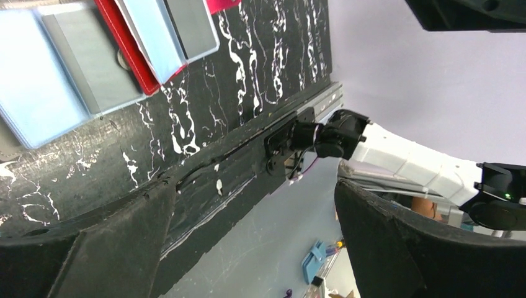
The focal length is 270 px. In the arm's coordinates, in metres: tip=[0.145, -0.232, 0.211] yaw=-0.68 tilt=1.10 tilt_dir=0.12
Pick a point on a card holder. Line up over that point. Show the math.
Card holder: at (43, 111)
Going straight down, the gripper lands at: (92, 148)
Gap right in the picture ≈ -0.044 m
Gap up in the picture ≈ 0.038 m
Picture right, in the arm's axes = (cos(yaw), sin(yaw)) = (cos(-0.68), sin(-0.68)) = (0.778, -0.629)
Picture up, in the arm's axes = (-sin(yaw), cos(yaw)) = (0.629, 0.778)
Move = gap right × picture right + gap up × picture up = -0.044 × (0.778, -0.629) + 0.038 × (0.629, 0.778) = (-0.010, 0.057) m
New position = tip + move = (0.145, -0.232) + (-0.010, 0.057) = (0.135, -0.175) m
Distance to move = √((-0.010)² + 0.057²) = 0.058 m
Lined up before the move (within 0.02 m)? 0.058 ≥ 0.02, so no
